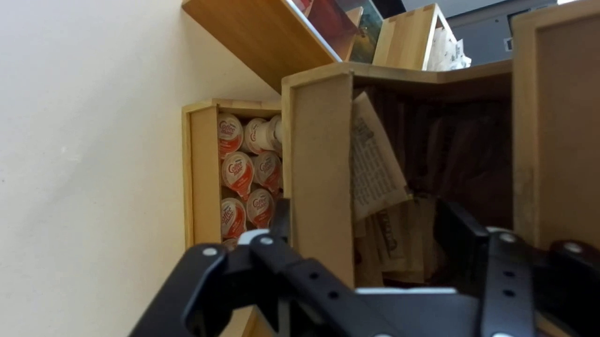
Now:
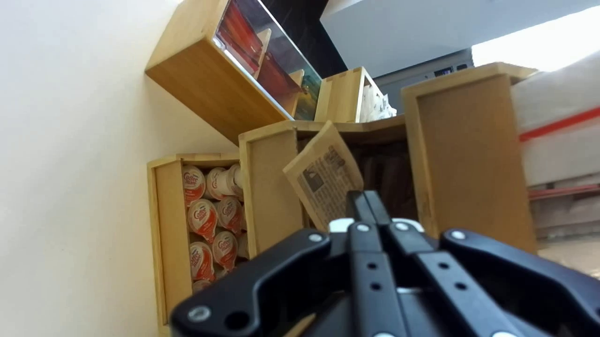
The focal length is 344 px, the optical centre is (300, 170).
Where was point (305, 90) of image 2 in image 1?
[363, 32]
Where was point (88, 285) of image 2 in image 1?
[116, 234]
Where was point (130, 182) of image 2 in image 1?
[162, 128]
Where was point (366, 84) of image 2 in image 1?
[438, 26]
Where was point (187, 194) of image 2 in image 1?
[222, 145]
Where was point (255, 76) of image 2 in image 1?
[306, 12]
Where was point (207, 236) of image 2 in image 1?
[241, 192]
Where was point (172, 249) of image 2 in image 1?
[204, 203]
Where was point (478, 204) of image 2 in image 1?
out of view
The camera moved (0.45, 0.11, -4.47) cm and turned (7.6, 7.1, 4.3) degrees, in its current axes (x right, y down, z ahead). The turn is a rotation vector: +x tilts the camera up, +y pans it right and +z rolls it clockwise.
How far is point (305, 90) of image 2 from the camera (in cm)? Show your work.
Same point in image 1: (363, 32)
Lens distortion: small
Corrected for the turn = (363, 32) rotated by (-7.6, -7.1, -4.3) degrees = (310, 81)
Parallax in y = 81 - 90 = -9 px, too small to triangulate
Depth by eye ≈ 46.6 cm
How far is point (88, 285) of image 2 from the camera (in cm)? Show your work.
Same point in image 1: (116, 234)
Lens distortion: small
Corrected for the turn = (116, 234) rotated by (-7.6, -7.1, -4.3) degrees = (56, 307)
Parallax in x = 56 - 88 = -32 px
Pixels from centre = 56 - 300 = -244 px
Depth = (focal length * move right - pixels from centre * move ahead) / parallax = (344 * 0.45 - (-244) * (-4.47)) / (-32) = (154.8 - 1090.68) / (-32) = -935.88 / (-32) = 29.2 cm
